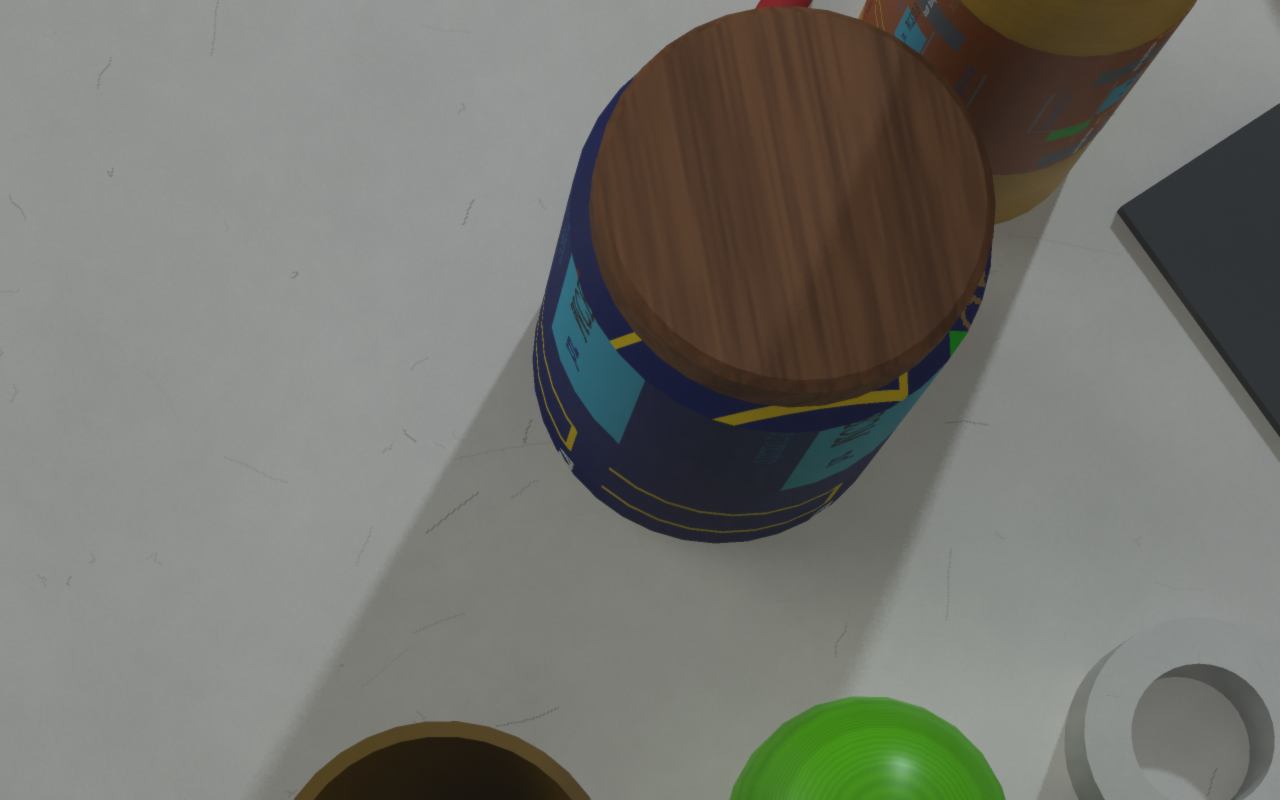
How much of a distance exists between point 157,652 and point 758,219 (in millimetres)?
186

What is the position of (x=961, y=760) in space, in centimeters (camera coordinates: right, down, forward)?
(6.6, 7.4, 64.3)

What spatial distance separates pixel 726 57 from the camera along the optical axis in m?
0.585

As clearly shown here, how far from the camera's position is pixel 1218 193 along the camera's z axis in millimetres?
727

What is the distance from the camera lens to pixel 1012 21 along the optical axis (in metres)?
0.604

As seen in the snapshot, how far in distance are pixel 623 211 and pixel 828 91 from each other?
4.6 centimetres

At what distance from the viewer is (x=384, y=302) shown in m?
0.705

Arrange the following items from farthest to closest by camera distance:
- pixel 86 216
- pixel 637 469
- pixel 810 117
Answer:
pixel 86 216, pixel 637 469, pixel 810 117

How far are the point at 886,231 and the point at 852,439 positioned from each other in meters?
0.049

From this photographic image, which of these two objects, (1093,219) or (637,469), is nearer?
(637,469)

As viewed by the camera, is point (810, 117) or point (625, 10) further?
point (625, 10)

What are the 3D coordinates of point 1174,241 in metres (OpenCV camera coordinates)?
(0.124, -0.037, 0.723)

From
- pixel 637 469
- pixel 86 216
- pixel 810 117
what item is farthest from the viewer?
pixel 86 216

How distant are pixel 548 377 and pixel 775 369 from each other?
0.107 meters

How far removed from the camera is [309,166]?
0.711 metres

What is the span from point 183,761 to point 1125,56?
9.87 inches

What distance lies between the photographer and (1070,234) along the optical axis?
0.725 metres

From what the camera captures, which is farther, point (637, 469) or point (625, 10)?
point (625, 10)

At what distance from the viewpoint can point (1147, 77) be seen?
0.736 metres

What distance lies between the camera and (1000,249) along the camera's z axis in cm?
72.2

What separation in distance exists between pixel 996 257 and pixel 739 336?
0.164 m

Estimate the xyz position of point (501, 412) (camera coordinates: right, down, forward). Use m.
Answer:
(-0.031, 0.003, 0.701)

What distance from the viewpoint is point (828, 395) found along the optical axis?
57.7 cm
